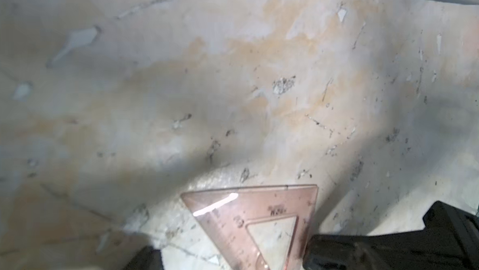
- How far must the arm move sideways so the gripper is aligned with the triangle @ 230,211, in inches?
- left 0.5 in
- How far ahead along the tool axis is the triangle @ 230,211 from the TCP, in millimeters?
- 20 mm
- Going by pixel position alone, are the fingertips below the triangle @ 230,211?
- yes
